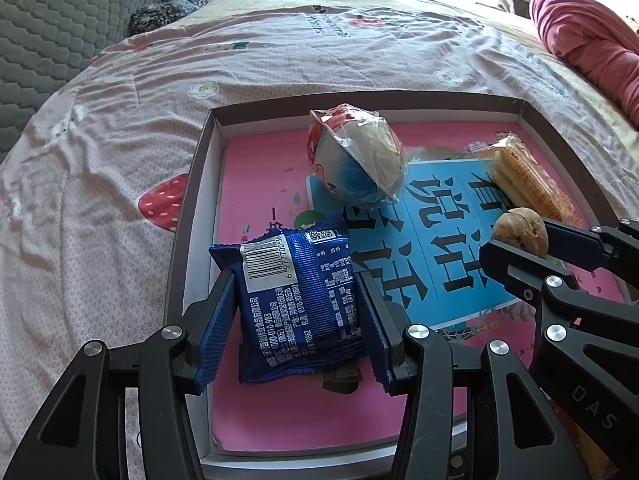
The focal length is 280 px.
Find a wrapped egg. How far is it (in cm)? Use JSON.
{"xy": [357, 161], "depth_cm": 13.7}
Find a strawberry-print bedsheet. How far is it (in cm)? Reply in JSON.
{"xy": [98, 166], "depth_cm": 21.8}
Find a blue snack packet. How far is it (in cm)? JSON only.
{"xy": [298, 293], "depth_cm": 11.4}
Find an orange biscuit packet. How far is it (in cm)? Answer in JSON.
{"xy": [530, 180], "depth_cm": 14.1}
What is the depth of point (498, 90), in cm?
25.3
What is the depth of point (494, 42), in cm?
39.5
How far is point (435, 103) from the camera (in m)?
0.213
